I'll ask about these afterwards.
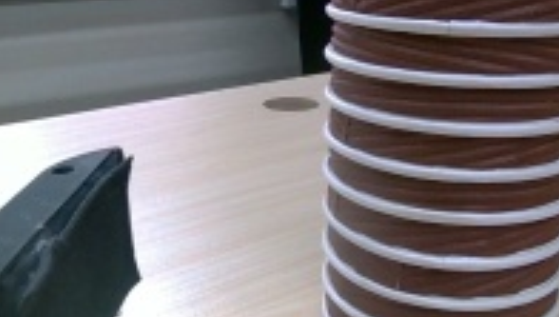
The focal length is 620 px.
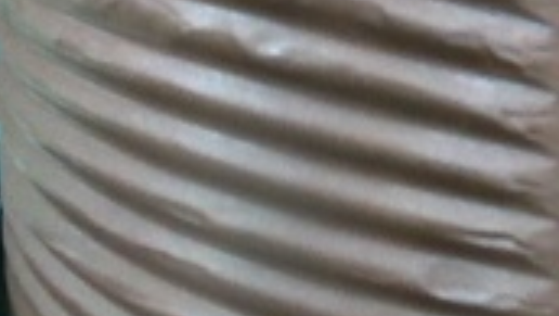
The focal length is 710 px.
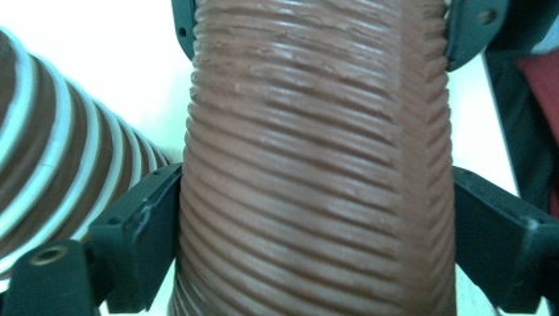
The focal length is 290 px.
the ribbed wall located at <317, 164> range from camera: 5.3 cm.
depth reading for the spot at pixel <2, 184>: 8.0 cm.
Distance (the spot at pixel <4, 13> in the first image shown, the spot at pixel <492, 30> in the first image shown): 140.5 cm.
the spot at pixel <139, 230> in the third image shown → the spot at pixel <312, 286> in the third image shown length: 3.9 cm.
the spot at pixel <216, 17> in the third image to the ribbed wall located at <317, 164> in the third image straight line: 3.7 cm.
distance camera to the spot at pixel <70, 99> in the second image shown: 6.0 cm.
